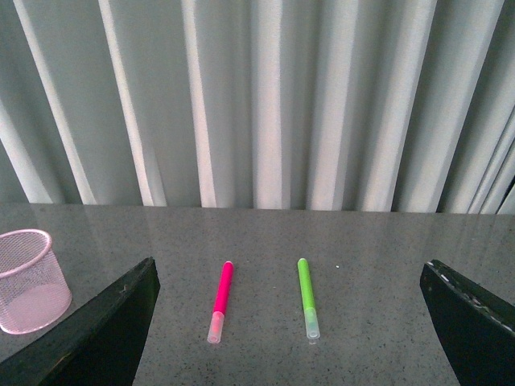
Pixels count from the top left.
Question: If the magenta pen at x=221, y=300 drifted to the left in the image, would it gain clearance from the cup at x=30, y=280?
Answer: no

Question: Would the cup at x=30, y=280 mostly fit inside a crop of the image's right half?
Answer: no

